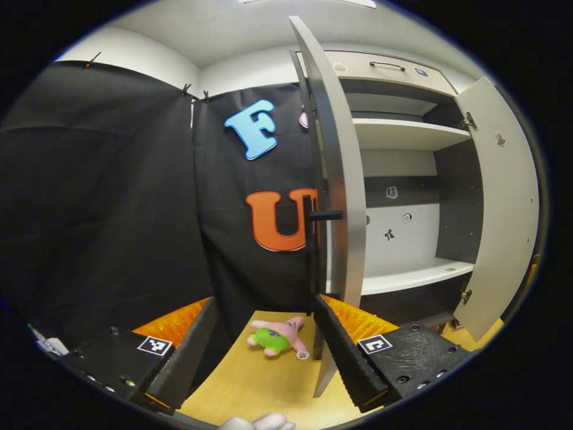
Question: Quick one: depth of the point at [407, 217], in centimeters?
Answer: about 57.9 centimeters

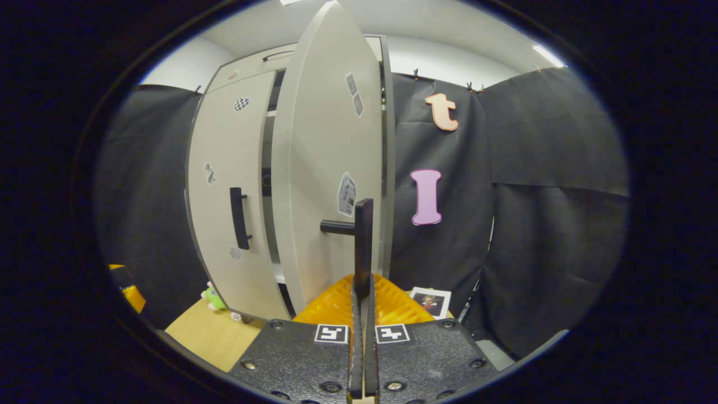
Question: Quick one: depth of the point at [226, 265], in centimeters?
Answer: about 36.8 centimeters

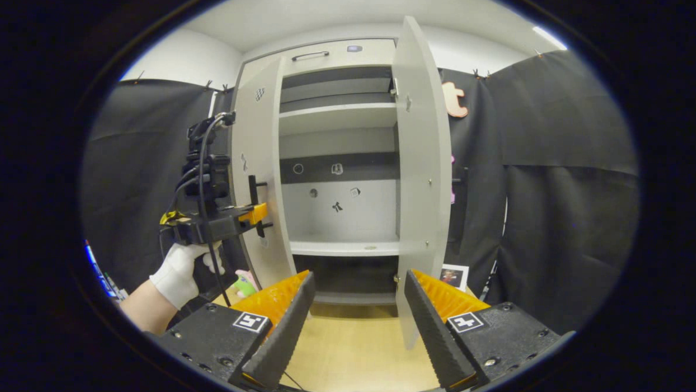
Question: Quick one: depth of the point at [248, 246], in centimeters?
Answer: about 52.2 centimeters

